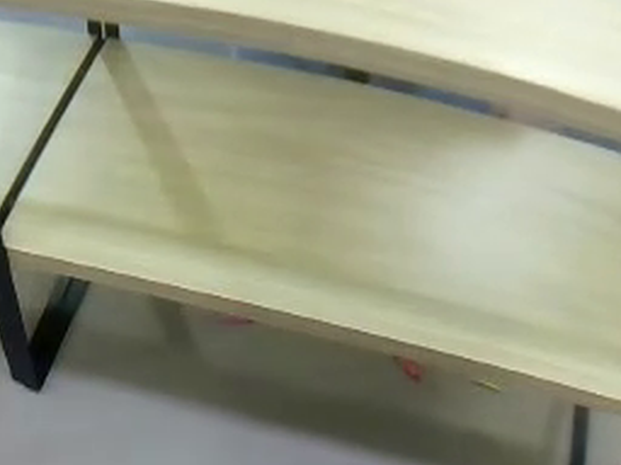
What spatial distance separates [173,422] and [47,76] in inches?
9.95

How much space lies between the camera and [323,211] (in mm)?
511

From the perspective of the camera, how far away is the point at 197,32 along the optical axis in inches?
13.17

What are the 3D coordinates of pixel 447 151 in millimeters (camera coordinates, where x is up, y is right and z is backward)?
(53, 88, -558)

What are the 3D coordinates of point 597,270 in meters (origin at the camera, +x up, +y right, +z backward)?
(-0.018, 0.175, -0.514)

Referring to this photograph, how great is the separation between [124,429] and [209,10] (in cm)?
34.6

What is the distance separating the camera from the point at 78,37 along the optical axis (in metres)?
0.60

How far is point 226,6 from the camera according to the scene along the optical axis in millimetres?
329

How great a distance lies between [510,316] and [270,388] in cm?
20.5

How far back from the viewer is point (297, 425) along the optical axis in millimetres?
600

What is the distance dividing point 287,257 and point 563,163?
20.8 cm

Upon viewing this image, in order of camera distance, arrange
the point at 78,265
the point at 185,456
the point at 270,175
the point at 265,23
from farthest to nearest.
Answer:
the point at 185,456 → the point at 270,175 → the point at 78,265 → the point at 265,23

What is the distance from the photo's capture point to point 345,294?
0.47m

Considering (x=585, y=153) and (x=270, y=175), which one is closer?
(x=270, y=175)

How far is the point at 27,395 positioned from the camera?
0.58 meters

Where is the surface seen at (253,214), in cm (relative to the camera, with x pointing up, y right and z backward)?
(1.1, -3.2, -50.3)

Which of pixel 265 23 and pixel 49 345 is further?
pixel 49 345

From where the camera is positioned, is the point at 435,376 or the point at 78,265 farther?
the point at 435,376

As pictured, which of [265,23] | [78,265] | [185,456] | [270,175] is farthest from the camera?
[185,456]

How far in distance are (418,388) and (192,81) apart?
27.0 cm

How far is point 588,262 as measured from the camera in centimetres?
51.6

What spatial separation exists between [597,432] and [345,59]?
1.363 ft

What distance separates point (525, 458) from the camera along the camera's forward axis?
60.7 centimetres
